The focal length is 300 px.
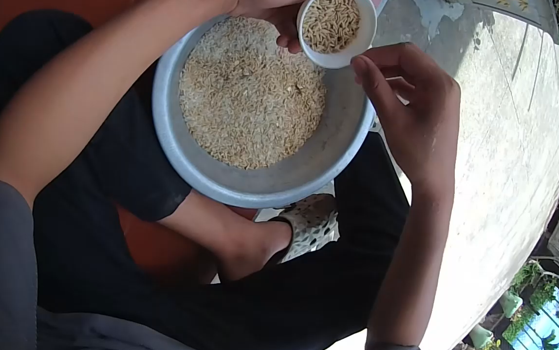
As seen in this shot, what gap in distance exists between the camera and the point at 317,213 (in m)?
0.613

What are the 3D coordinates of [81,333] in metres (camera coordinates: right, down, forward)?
(-0.250, 0.206, 0.282)

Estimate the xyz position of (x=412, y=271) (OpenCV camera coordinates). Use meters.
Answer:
(0.145, 0.100, 0.286)

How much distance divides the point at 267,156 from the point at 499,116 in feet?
5.259

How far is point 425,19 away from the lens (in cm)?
84.4

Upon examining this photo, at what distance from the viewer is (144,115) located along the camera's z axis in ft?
0.960

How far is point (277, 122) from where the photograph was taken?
42.6 centimetres

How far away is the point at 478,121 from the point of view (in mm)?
1244

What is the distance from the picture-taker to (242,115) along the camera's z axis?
397 millimetres

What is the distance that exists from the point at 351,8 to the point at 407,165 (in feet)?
0.519

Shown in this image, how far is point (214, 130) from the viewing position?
390mm

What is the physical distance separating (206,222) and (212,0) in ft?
0.964

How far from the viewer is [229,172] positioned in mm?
417

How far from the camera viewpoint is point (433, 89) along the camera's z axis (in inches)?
8.36

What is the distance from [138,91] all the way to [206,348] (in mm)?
376

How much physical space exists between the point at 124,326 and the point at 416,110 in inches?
16.67

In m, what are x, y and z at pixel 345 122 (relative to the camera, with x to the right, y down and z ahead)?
(0.100, -0.078, 0.441)

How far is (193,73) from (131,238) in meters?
0.266
